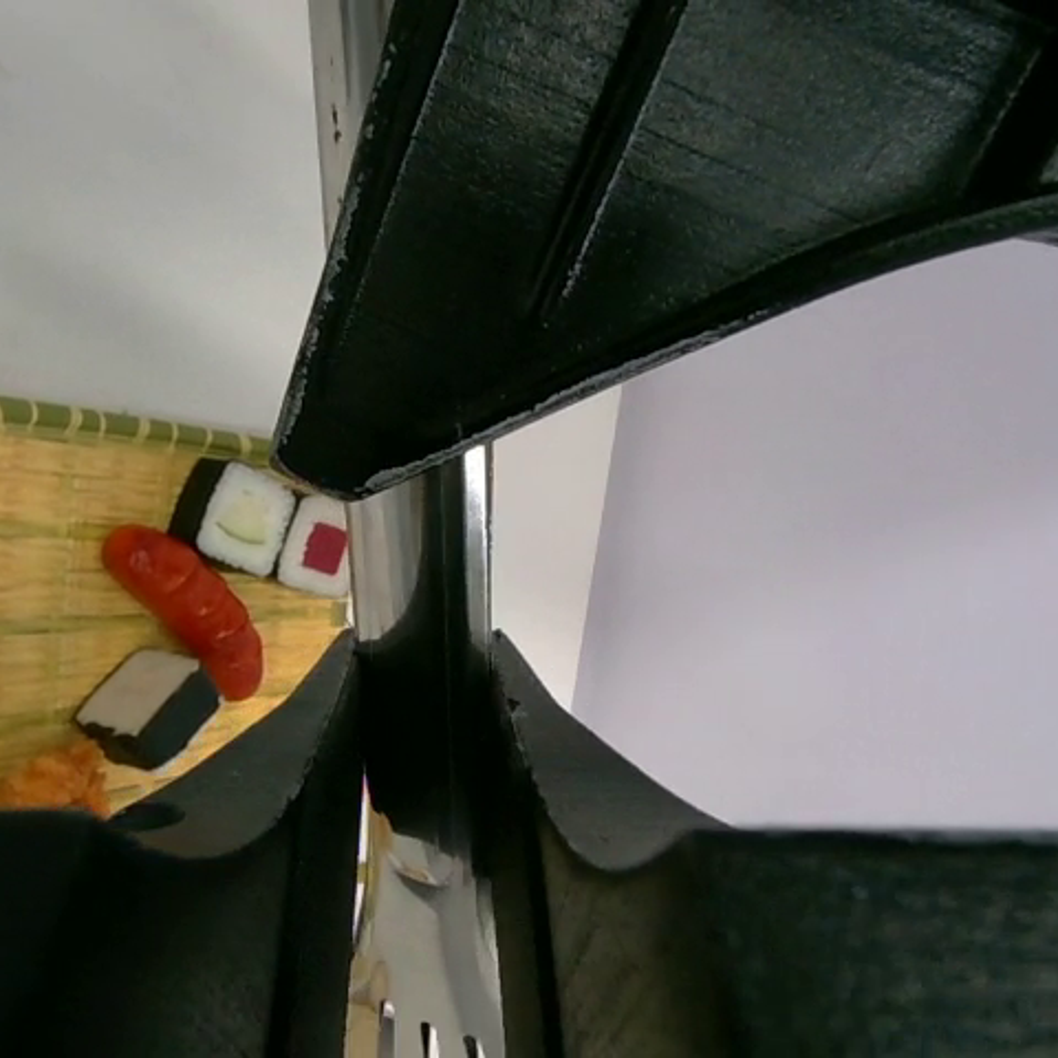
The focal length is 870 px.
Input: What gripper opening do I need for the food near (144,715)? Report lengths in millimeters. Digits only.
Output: 44
